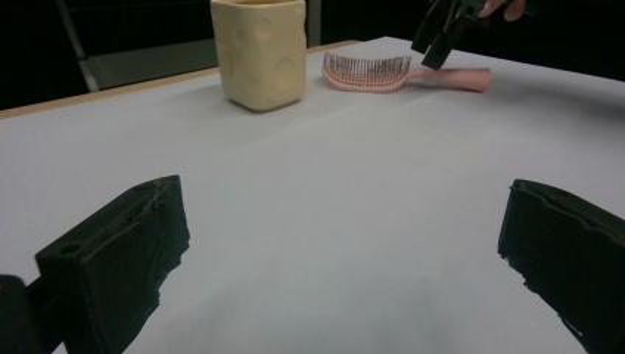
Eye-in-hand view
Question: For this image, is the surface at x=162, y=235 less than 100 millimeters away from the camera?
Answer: yes

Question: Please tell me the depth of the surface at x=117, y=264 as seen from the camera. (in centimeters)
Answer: 6.2 centimeters

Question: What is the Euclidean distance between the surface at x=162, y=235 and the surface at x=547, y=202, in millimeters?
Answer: 92 millimeters

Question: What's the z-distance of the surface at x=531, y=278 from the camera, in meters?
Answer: 0.080 meters

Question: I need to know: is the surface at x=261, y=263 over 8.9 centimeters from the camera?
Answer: yes

